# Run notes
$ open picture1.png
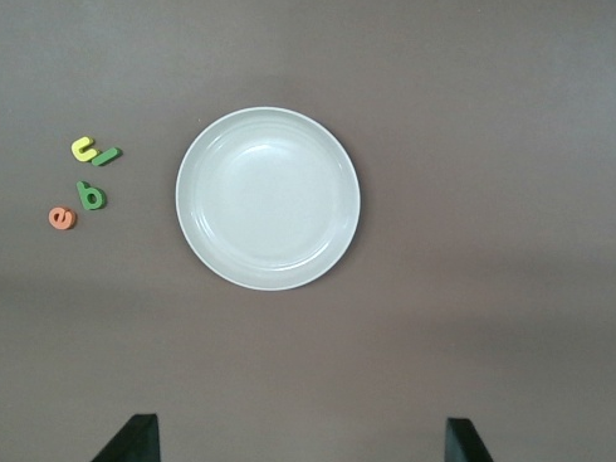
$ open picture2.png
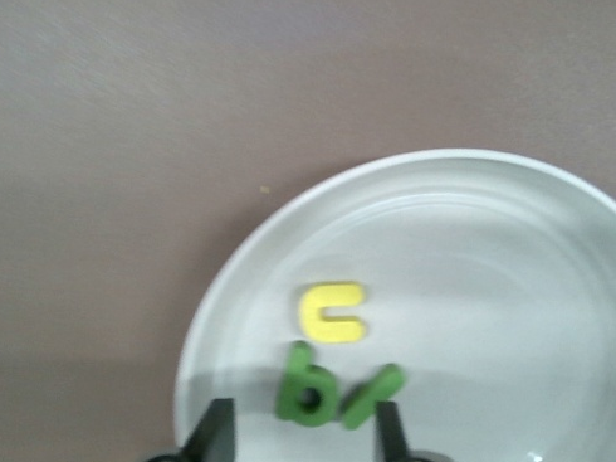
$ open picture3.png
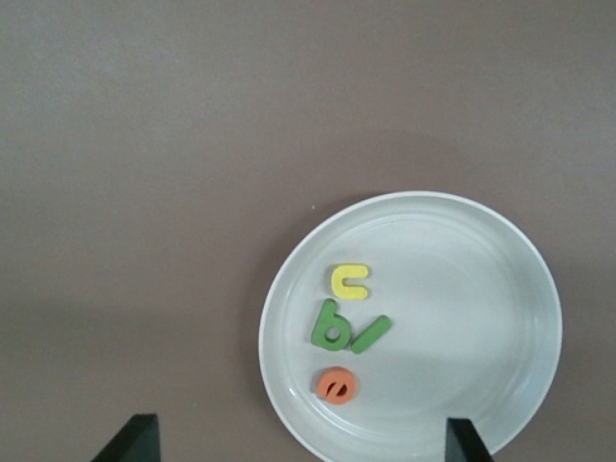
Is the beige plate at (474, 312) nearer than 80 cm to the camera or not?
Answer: yes
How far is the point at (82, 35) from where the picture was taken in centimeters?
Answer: Maybe 30.8 cm.
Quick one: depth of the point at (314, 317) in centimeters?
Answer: Depth: 32.9 cm.
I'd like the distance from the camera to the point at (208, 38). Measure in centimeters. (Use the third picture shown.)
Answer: I'd estimate 30.8 cm.
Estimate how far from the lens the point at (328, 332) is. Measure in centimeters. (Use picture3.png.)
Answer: 33.1 cm, roughly.
